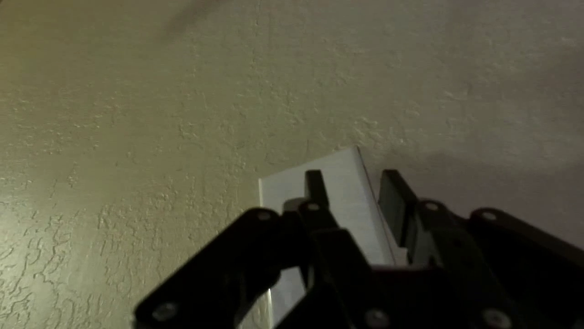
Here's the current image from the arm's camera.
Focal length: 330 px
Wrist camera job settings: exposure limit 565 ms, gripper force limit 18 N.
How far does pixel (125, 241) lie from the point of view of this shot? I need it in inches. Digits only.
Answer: 11.5
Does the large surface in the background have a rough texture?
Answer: Yes, it's textured
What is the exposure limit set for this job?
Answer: The exposure limit is 565 ms.
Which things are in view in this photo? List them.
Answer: black gripper, white rectangular object, textured surface
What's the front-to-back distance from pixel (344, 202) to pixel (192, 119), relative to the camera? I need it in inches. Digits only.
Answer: 4.7
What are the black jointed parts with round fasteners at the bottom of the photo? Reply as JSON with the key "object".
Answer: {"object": "robot gripper"}
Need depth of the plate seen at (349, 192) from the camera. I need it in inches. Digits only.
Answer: 8.9
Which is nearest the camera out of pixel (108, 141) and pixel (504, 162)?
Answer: pixel (504, 162)
